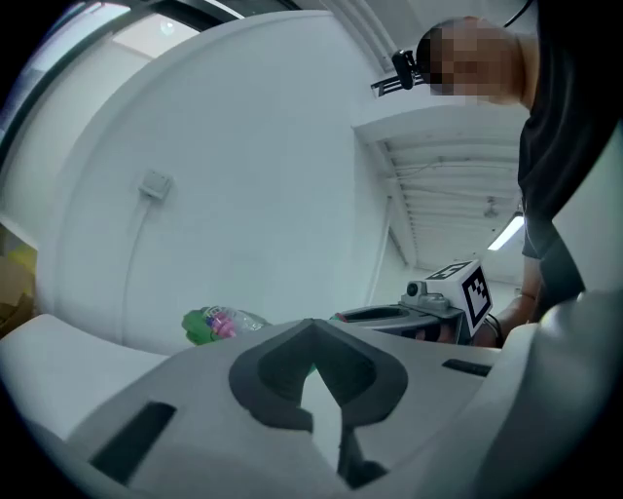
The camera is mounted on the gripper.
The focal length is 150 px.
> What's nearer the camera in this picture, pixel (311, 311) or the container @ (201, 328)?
It's the container @ (201, 328).
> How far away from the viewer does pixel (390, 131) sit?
Maybe 93.0 cm.
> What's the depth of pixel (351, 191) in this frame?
Somewhere near 112.3 cm.
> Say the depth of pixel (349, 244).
Close to 118.3 cm.
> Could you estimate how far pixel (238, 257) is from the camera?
Roughly 55.7 cm from the viewpoint.
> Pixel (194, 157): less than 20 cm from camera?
no
